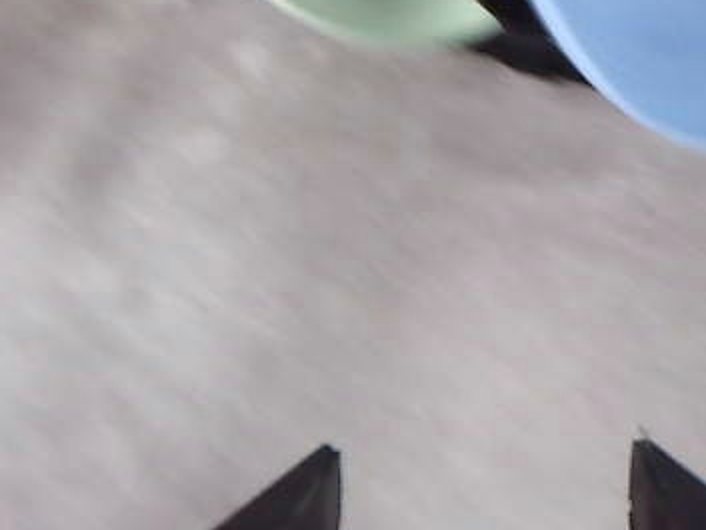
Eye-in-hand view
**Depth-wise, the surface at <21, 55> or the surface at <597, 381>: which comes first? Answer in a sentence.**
Comparing how far the surface at <21, 55> and the surface at <597, 381> are from the camera, the nearer is the surface at <597, 381>.

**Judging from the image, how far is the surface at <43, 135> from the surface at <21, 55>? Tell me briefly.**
The surface at <43, 135> and the surface at <21, 55> are 5.9cm apart.

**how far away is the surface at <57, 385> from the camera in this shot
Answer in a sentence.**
In this image, the depth of the surface at <57, 385> is roughly 44.9cm.

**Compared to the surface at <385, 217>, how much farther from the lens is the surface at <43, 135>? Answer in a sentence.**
The depth gap between the surface at <385, 217> and the farther surface at <43, 135> is 11.8cm.

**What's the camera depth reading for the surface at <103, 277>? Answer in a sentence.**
In this image, the depth of the surface at <103, 277> is roughly 45.6cm.

